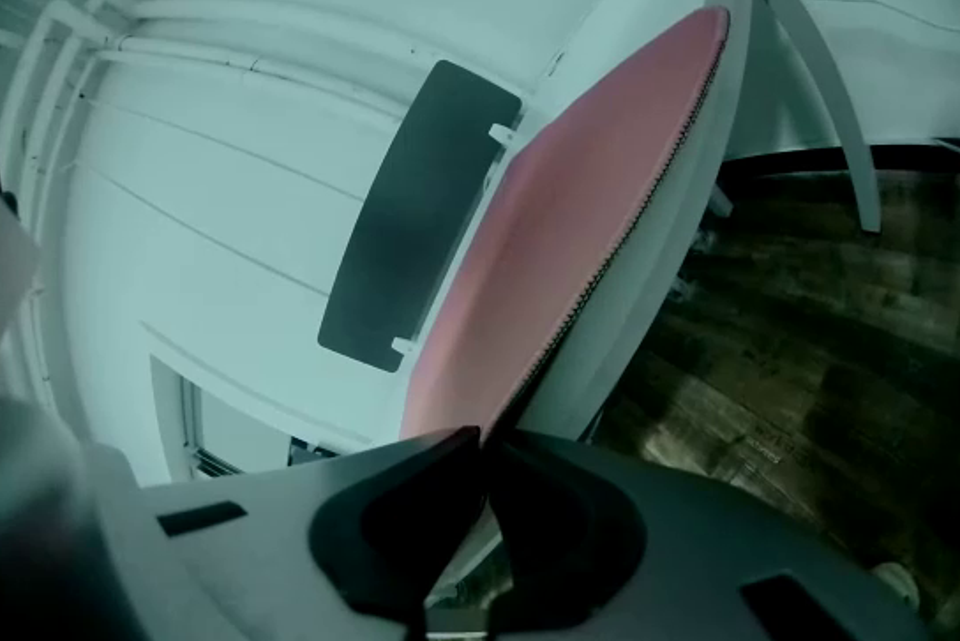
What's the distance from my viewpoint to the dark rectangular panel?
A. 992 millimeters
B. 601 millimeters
B
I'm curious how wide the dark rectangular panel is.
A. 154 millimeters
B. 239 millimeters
B
